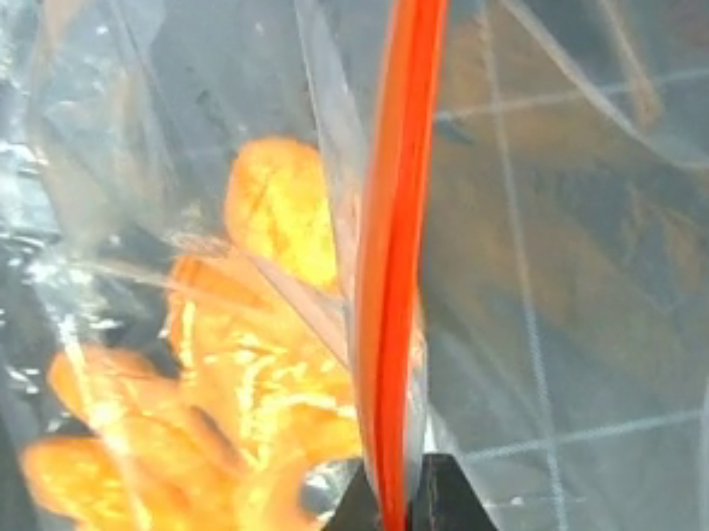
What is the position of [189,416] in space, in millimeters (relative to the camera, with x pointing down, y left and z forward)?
(43, 47, 273)

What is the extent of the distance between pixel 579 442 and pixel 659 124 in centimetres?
10.5

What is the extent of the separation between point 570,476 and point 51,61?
0.660 ft

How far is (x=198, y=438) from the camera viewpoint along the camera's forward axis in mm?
272

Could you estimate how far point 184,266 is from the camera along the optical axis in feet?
0.91

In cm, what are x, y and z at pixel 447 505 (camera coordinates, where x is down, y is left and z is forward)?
(2.9, -1.1, 11.4)

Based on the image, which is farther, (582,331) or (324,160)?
(582,331)

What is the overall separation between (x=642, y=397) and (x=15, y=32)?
22.0 centimetres

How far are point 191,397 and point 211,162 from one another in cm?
6.6

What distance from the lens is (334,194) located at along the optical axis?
26.5 cm

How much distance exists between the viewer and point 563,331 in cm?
30.0

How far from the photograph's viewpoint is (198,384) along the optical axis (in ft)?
0.89

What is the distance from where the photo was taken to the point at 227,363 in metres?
0.27

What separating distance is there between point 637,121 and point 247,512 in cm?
17.1

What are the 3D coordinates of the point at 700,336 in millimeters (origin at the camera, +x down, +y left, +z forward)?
(23, -113, 301)

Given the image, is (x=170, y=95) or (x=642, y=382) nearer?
(x=170, y=95)

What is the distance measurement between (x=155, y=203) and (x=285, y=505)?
9.4 cm

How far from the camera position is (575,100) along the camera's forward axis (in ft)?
0.98

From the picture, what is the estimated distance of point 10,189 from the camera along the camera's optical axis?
0.29m

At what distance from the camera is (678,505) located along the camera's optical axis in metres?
0.30

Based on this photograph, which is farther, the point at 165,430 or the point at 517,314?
the point at 517,314
